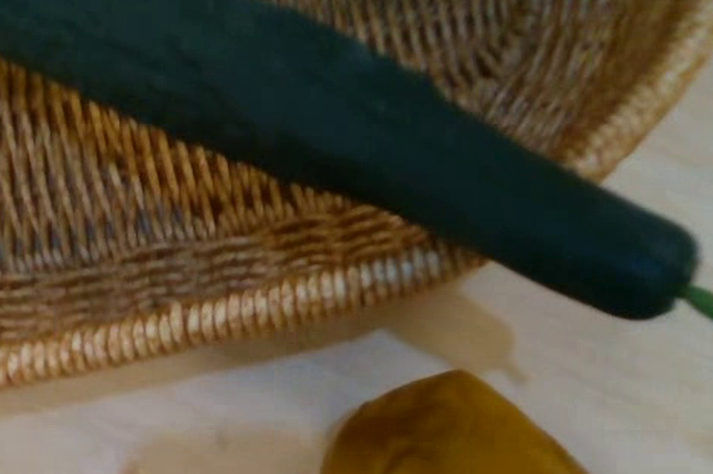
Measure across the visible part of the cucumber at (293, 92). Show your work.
True size ≈ 3.0 cm
Edges: (263, 167), (321, 25)
Size in pixels = sqrt((321 - 263)^2 + (167 - 25)^2) = 153 px
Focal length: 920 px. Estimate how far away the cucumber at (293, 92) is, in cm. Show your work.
Depth = focal length * true size / size in pixels = 920 * 3.0 / 153 = 18.0 cm
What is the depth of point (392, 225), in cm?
24.9
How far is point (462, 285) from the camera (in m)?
0.267
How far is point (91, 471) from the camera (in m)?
0.268
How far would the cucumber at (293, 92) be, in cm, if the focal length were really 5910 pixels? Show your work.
Depth = focal length * true size / size in pixels = 5910 * 3.0 / 153 = 115.9 cm
